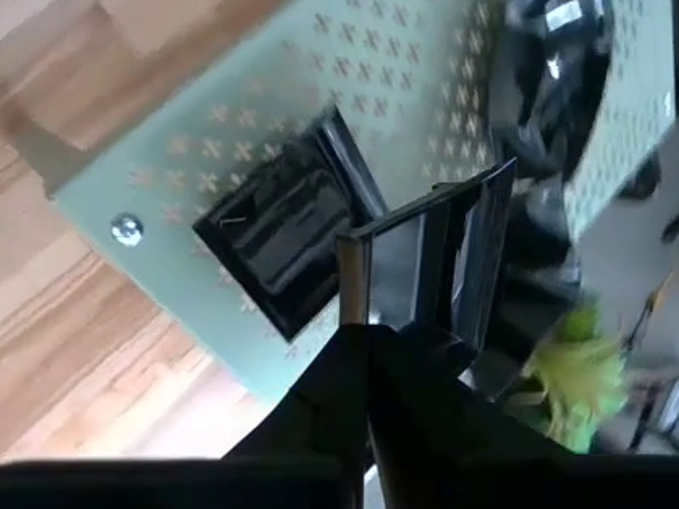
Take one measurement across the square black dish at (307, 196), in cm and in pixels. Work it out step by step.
True size ≈ 6.3 cm
Edge pixels: (239, 282), (369, 173)
Size in pixels = √((369 − 239)² + (282 − 173)²) = 170 px
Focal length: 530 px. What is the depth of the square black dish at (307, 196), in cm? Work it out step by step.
Depth = focal length × true size / size in pixels = 530 × 6.3 / 170 = 19.6 cm
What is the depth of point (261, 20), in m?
0.17
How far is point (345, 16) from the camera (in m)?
0.18
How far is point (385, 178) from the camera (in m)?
0.22
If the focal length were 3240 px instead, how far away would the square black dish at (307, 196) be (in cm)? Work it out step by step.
Depth = focal length × true size / size in pixels = 3240 × 6.3 / 170 = 120.1 cm
